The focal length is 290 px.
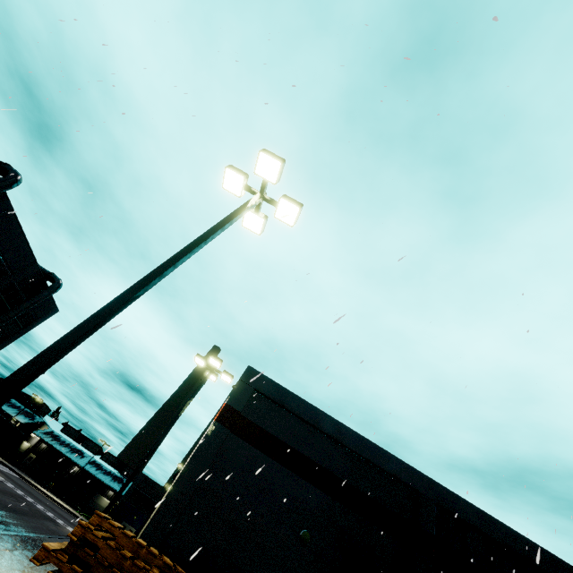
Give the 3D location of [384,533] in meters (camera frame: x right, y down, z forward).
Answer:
(4.59, 11.56, 13.42)

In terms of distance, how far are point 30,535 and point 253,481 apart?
14677 mm

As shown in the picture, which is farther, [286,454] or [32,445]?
[32,445]

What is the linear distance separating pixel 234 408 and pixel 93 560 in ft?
33.6

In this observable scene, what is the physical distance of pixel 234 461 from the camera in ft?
44.2

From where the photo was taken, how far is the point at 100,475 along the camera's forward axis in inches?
2378

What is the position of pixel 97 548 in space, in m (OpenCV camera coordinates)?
(-3.85, 5.33, 5.83)

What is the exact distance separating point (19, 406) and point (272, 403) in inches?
2996

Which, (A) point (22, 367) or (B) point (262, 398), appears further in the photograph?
(B) point (262, 398)

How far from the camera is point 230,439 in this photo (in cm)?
1402

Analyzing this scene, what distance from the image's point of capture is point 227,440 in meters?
13.9

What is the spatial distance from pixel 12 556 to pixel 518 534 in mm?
23784

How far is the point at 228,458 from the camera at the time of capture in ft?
44.2

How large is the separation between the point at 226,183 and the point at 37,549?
69.9 ft

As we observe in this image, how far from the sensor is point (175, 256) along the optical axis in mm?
5645

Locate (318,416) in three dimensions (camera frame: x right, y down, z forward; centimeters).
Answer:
(175, 719, 1581)

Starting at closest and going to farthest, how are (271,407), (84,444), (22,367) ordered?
(22,367), (271,407), (84,444)

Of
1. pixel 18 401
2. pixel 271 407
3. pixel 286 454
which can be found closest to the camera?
pixel 286 454

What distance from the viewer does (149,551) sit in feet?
16.3

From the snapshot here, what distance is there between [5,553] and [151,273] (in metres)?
15.7

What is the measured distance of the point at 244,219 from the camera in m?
8.83

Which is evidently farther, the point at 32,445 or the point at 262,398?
the point at 32,445

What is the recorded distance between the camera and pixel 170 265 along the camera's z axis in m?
5.46
